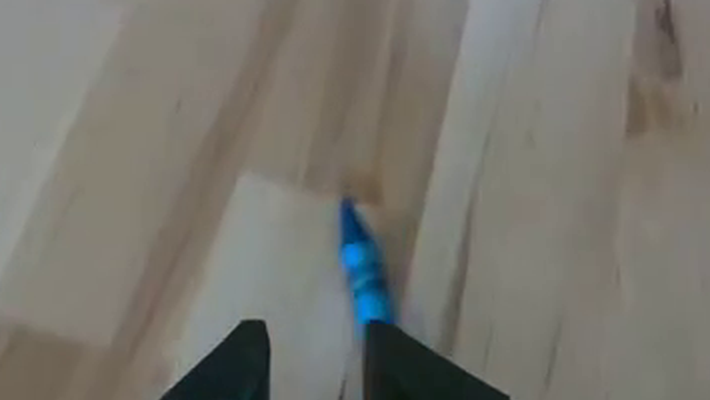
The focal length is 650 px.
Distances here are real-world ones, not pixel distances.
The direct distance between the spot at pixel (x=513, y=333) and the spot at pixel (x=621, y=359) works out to 2.3 cm.
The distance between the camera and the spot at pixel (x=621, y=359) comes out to 14.7 cm.
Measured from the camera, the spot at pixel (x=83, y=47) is 16.4 cm away.
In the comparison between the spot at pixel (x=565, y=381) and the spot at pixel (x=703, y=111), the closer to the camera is the spot at pixel (x=565, y=381).
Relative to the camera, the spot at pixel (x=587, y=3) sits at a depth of 19.1 cm.
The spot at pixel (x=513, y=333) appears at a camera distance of 14.6 cm.
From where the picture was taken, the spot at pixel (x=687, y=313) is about 15.4 cm away.
